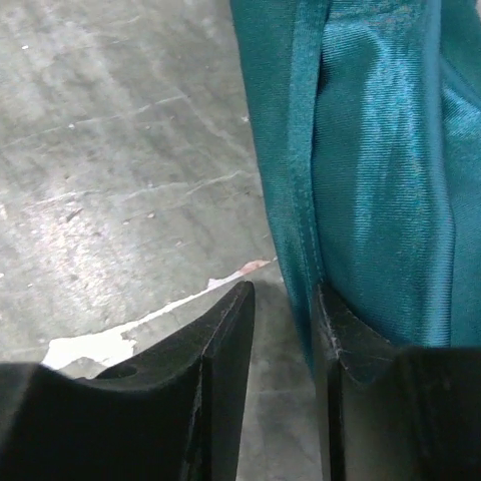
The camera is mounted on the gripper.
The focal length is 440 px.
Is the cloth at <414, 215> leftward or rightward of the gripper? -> right
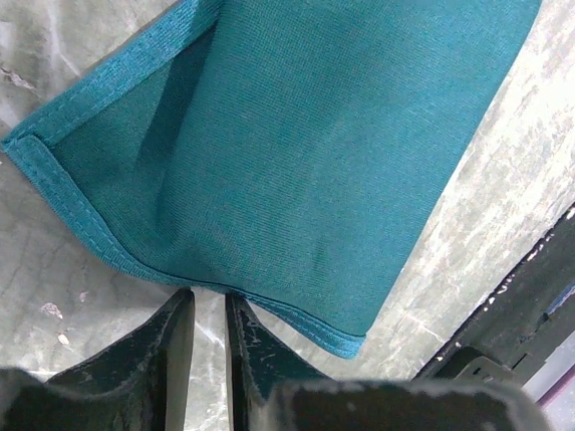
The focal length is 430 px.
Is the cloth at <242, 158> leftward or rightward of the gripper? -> right
